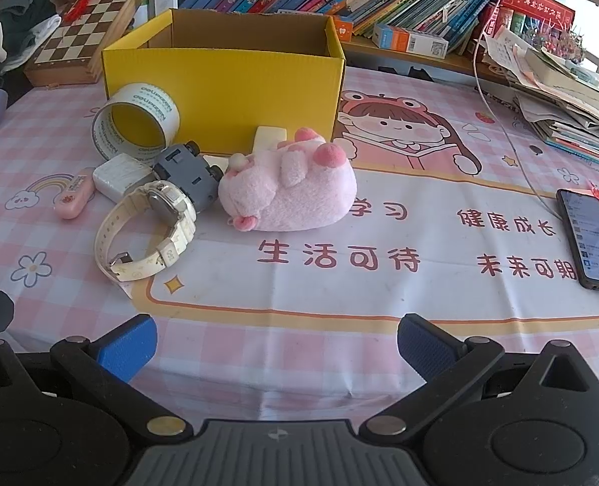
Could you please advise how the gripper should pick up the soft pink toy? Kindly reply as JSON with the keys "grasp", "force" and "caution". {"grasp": "close the jaws around the middle of its body", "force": "gentle", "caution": "avoid catching the items beside it"}
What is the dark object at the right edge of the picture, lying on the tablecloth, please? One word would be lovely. Phone
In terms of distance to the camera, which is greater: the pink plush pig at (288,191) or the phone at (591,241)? phone
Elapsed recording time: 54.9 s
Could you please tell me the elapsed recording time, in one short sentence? The elapsed recording time is 54.9 s.
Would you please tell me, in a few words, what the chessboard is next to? The yellow box
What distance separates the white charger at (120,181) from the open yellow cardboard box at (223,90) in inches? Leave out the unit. 5.1
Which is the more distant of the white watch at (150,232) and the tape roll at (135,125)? tape roll
